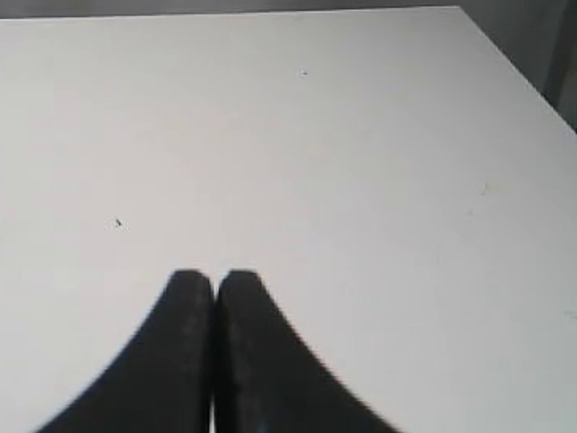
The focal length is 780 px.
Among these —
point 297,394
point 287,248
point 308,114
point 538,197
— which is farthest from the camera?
point 308,114

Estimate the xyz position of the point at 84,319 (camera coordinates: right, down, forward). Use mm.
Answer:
(-97, 49, 369)

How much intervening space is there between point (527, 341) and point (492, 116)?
21.5 cm

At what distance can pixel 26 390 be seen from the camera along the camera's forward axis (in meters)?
0.334

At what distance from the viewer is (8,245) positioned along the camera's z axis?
0.408 meters

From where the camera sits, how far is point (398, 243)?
434 millimetres

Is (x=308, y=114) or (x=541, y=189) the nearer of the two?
(x=541, y=189)

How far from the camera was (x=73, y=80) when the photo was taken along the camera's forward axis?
56.0 cm

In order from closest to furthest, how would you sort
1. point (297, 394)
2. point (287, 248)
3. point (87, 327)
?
point (297, 394) → point (87, 327) → point (287, 248)

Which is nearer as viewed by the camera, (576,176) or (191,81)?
(576,176)

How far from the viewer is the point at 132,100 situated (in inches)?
21.30

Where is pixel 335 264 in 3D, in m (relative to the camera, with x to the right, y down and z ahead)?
(0.024, 0.024, 0.416)

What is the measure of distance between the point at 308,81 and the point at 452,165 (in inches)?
5.32

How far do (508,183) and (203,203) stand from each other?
18.5cm

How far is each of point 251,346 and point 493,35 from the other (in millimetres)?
939

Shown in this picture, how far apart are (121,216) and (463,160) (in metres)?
0.218

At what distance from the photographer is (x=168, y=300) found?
104 mm

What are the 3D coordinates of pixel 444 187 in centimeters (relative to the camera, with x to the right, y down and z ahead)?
(9.2, -1.8, 47.9)

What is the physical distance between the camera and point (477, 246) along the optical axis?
17.22 inches

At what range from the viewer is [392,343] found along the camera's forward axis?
37.5 centimetres

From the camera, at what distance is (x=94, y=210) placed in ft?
1.433

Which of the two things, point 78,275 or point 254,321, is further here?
point 78,275

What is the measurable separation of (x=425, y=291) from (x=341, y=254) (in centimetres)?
4.6
